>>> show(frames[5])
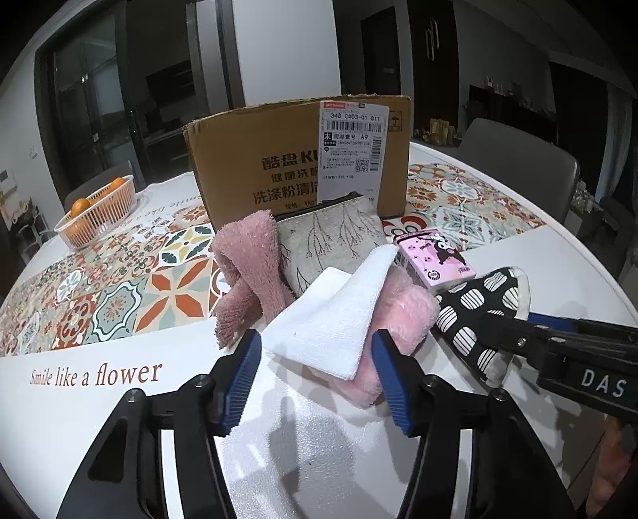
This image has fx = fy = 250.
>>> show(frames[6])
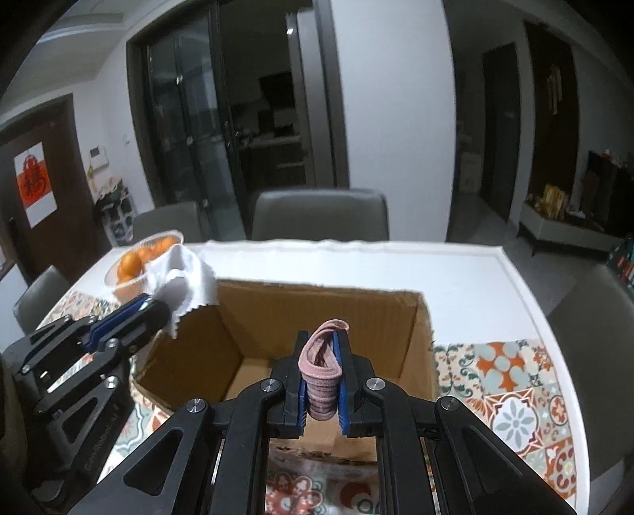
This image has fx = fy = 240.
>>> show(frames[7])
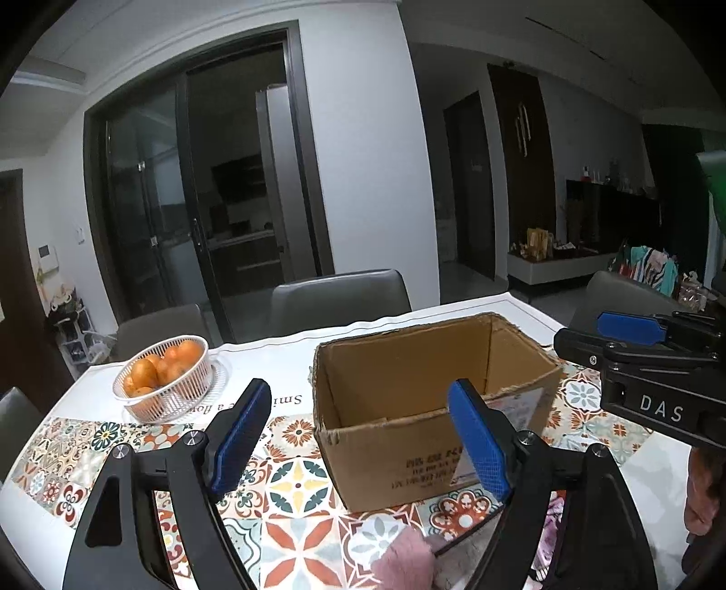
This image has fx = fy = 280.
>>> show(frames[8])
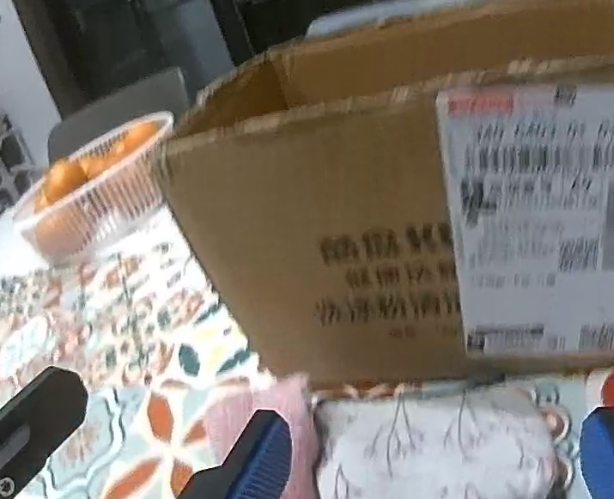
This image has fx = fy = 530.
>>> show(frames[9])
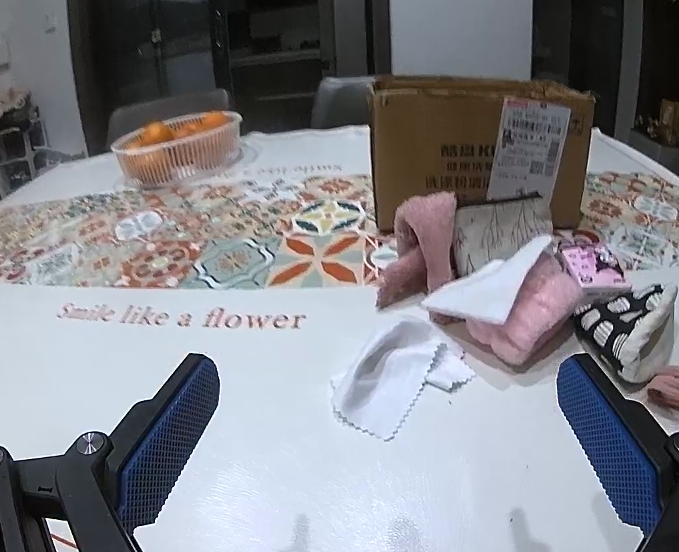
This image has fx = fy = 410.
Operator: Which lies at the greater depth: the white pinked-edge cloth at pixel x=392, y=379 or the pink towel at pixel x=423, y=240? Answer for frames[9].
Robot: The pink towel
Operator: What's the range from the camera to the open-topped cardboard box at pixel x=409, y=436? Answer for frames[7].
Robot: 201 millimeters
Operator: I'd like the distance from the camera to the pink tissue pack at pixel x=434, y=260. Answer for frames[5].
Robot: 191 millimeters
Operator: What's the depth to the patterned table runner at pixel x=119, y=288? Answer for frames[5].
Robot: 246 millimeters
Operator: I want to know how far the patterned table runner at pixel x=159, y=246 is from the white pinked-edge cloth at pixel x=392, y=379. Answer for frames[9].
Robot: 342 millimeters
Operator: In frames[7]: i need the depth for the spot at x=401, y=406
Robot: 371 millimeters
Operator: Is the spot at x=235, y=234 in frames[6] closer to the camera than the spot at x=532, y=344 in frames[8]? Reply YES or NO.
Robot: NO
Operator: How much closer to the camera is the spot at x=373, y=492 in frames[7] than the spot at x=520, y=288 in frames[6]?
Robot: 147 millimeters
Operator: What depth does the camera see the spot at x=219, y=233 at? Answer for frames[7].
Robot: 2817 millimeters
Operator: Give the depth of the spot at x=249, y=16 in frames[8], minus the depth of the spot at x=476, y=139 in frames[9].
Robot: 3051 millimeters
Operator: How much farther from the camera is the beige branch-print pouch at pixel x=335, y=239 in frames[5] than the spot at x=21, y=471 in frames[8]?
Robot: 73 millimeters
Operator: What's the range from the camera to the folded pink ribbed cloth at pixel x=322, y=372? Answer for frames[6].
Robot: 83 millimeters
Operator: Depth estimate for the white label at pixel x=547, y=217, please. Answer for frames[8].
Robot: 178 millimeters
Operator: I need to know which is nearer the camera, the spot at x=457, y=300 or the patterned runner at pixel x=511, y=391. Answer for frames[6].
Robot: The patterned runner at pixel x=511, y=391
